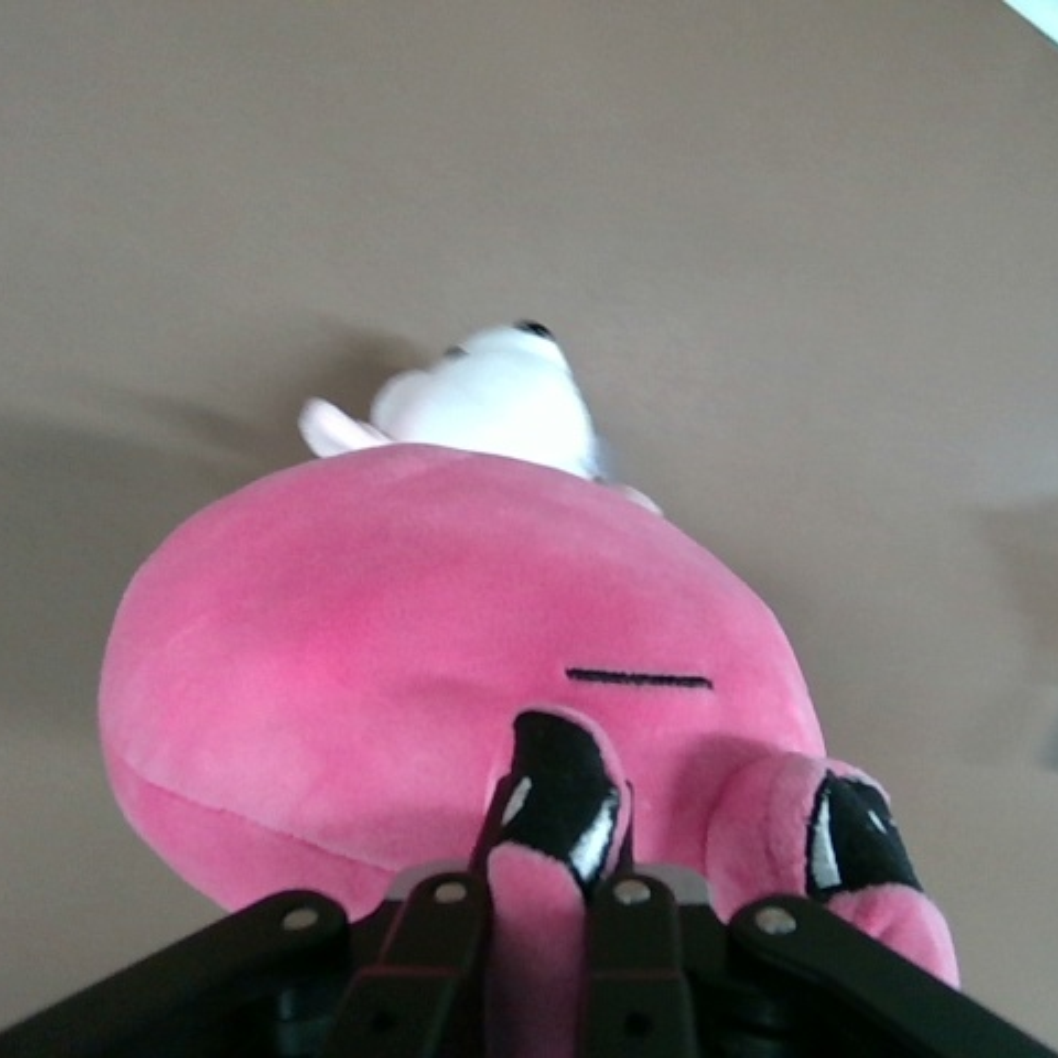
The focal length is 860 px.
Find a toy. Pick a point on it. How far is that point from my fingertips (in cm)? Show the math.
Where the fingertips would meet: at (561, 861), depth ≈ 16.4 cm
Toy: at (391, 629), depth ≈ 17.6 cm
Forward = object depth - fingertip depth = 17.6 - 16.4 = 1.2 cm
Right of the fingertips ≈ -3.6 cm
Down from the fingertips ≈ -4.4 cm
Distance = sqrt(forward^2 + right^2 + down^2) = sqrt(1.2^2 + (-3.6)^2 + (-4.4)^2) = 5.8 cm
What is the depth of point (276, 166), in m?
0.45
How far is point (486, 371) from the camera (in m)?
0.38
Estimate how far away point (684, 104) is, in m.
0.55
